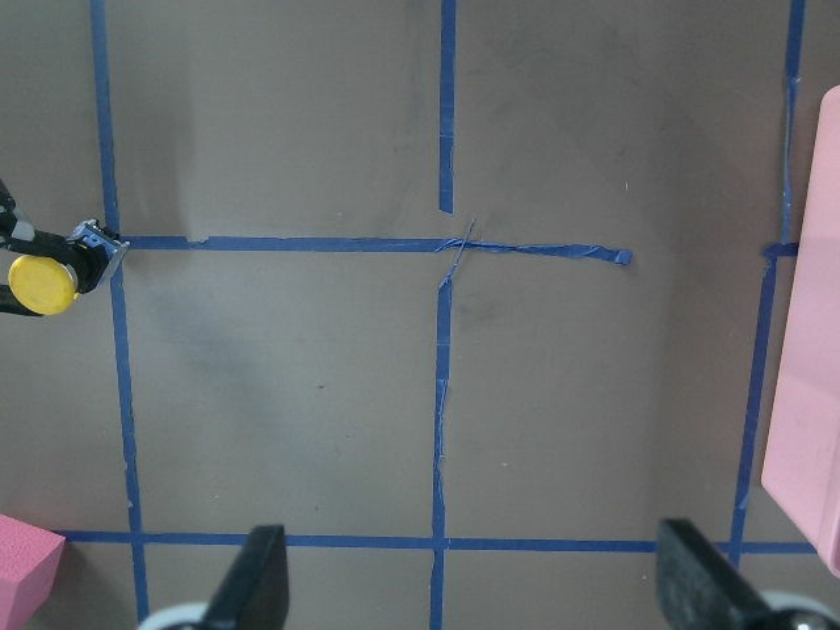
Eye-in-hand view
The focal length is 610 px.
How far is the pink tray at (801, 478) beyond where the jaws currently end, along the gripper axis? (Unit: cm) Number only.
24.7
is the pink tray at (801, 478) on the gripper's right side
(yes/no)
yes
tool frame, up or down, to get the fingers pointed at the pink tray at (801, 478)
down
